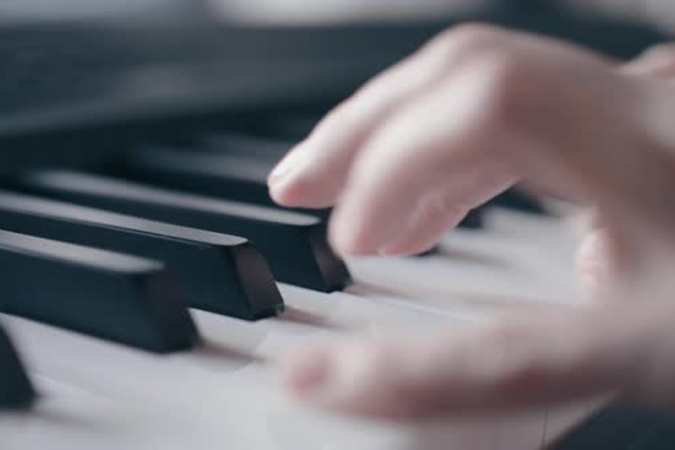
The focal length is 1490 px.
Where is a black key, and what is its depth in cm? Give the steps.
Location: (228, 217)
Endpoints: (25, 176), (344, 266)
Apparent size = √((344 - 25)² + (266 - 176)²) = 331 px
Physical size ≈ 5.8 cm
Depth = focal length × physical size / apparent size = 1490 × 5.8 / 331 = 26.1 cm
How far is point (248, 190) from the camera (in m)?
0.300
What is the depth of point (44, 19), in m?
0.323
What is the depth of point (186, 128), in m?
0.354
